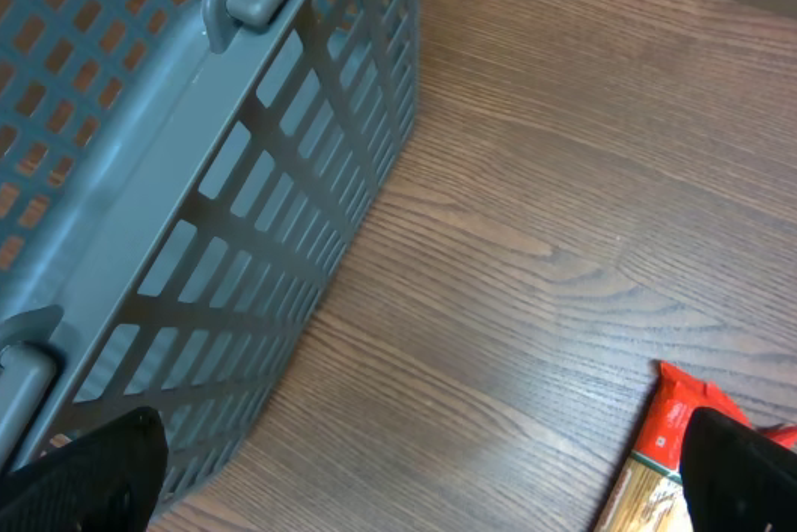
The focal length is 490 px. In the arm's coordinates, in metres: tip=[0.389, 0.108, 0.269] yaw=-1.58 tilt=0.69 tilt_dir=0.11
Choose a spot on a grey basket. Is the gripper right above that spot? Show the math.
Grey basket: at (167, 140)
Going straight down, the gripper lands at: (450, 392)
Error right in the image ≈ -0.073 m
Error up in the image ≈ 0.075 m
Image right, in the arm's axes = (cos(yaw), sin(yaw)) = (cos(-1.58), sin(-1.58)) = (-0.009, -1.000)
Image up, in the arm's axes = (-sin(yaw), cos(yaw)) = (1.000, -0.009)
Move = error right * image right + error up * image up = -0.073 * (-0.009, -1.000) + 0.075 * (1.000, -0.009) = (0.076, 0.072) m
Target = tip + move = (0.389, 0.108) + (0.076, 0.072) = (0.465, 0.180) m
Length of the move = sqrt(0.076^2 + 0.072^2) = 0.105 m
Lined up (within 0.02 m)? 0.105 >= 0.02, so no
